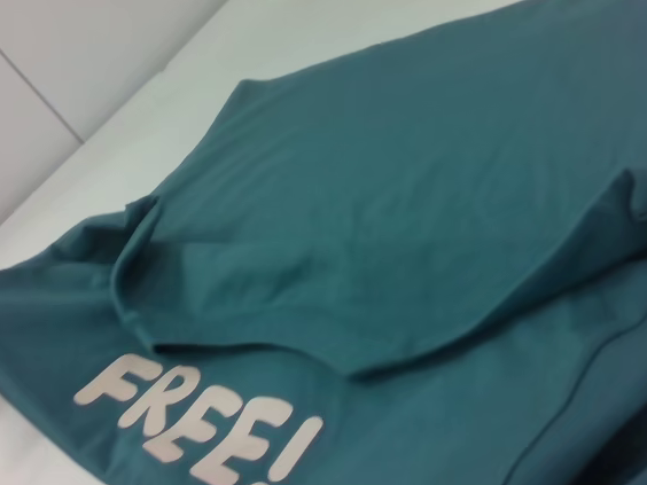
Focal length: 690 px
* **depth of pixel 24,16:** 94.9 centimeters
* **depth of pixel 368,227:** 43.1 centimeters
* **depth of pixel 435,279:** 37.1 centimeters
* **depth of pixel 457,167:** 42.6 centimeters
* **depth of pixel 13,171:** 96.1 centimeters
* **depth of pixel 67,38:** 99.0 centimeters
